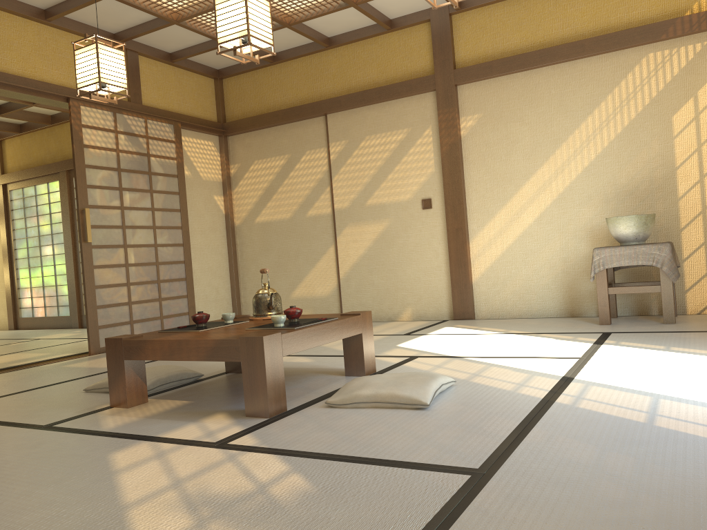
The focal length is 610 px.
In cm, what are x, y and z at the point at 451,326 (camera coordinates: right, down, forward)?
(86, 54, 538)

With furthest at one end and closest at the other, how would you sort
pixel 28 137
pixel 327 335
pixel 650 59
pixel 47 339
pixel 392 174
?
pixel 28 137
pixel 47 339
pixel 392 174
pixel 650 59
pixel 327 335

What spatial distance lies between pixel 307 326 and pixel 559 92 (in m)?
3.63

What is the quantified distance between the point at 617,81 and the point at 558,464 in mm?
4296

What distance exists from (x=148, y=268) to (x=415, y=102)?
309 cm

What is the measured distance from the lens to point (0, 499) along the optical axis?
1865 mm

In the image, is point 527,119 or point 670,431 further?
point 527,119

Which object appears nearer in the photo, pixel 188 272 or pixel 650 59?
pixel 650 59

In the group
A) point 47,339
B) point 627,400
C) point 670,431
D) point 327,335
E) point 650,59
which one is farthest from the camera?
point 47,339

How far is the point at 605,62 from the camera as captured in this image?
17.0 feet

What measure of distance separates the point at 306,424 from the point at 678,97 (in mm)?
4238

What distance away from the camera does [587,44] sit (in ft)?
17.0

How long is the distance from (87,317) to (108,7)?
2697 millimetres

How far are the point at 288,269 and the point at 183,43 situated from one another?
102 inches

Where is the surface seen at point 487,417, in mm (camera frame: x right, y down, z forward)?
(511, 585, 2342)

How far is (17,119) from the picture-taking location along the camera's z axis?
8.23 metres

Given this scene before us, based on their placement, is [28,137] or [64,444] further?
[28,137]

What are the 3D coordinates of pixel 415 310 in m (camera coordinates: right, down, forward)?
(0.63, 0.46, 6.14)

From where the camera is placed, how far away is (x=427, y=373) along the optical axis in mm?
2910

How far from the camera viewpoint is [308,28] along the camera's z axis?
6.07 meters

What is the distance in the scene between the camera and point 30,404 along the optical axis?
10.9 ft

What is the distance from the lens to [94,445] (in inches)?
94.1

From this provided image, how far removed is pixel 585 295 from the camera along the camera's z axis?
5.34 metres
